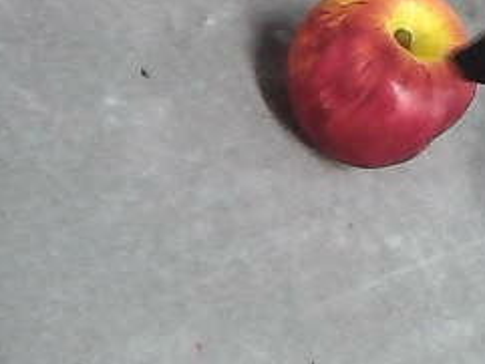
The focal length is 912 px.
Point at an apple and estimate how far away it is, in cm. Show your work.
Pixel: (379, 69)
Edges: (303, 131), (451, 11)
Span in the image = √((451 − 303)² + (131 − 11)²) = 191 px
Actual span ≈ 7.9 cm
Distance from the camera = focal length × actual span ÷ span in the image = 912 × 7.9 ÷ 191 = 37.7 cm
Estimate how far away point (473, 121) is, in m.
0.45
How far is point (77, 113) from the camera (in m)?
0.34
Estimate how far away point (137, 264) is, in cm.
32.8
